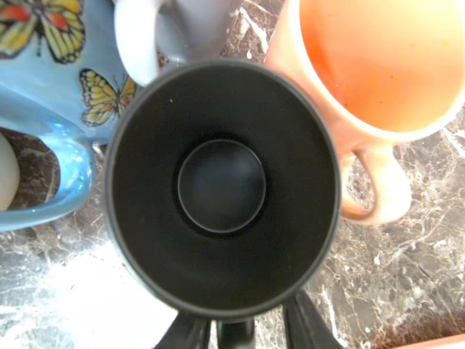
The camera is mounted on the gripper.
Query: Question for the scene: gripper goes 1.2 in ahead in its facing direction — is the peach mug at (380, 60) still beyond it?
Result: Yes
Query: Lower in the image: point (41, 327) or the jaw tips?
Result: Point (41, 327)
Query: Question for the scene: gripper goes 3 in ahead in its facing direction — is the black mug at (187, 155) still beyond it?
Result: No
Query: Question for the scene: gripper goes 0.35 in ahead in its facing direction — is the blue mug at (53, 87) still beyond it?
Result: Yes
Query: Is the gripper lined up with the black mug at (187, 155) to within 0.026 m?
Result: No
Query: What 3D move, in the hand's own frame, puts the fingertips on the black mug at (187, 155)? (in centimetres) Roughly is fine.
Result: 4 to the left; 4 up; 5 forward
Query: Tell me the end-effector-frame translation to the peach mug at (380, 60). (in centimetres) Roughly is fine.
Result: 8 to the right; 9 up; 7 forward
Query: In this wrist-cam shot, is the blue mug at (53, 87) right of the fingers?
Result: No
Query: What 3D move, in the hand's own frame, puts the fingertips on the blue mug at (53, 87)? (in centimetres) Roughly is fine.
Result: 7 to the left; 8 up; 2 forward
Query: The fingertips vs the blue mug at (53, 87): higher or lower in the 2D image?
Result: Lower
